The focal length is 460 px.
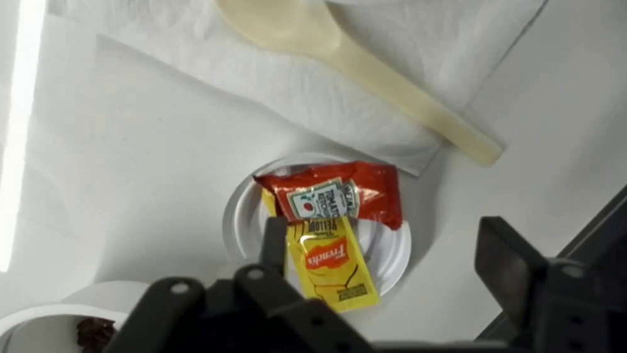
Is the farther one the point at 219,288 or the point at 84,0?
the point at 84,0

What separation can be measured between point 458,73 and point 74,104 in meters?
0.181

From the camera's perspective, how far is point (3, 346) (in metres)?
0.241

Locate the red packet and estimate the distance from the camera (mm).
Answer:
[376, 189], 209 mm

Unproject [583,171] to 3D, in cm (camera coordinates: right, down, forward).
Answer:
(12.3, -0.2, 21.5)

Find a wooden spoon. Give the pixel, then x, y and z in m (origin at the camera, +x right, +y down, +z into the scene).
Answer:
[392,84], at (0.033, -0.039, 0.198)

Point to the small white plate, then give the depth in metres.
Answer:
(394,268), 0.247 metres

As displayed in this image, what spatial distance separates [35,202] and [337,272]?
172 millimetres

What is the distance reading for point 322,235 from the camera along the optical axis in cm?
22.8

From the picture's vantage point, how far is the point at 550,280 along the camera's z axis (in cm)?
11.9

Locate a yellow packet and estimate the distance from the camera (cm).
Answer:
(328, 262), 23.1 cm

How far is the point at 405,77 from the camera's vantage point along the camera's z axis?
0.201 metres

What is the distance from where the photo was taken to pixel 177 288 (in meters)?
0.111

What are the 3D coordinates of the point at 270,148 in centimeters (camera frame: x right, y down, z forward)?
(-2.1, -1.4, 22.5)

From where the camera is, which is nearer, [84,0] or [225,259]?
[84,0]

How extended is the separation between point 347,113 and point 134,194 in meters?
0.124

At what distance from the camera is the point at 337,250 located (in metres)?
0.230

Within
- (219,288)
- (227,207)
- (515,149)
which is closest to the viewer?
(219,288)

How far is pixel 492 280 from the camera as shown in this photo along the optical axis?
15.3cm

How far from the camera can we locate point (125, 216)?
252mm

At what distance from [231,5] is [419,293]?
17.7 cm
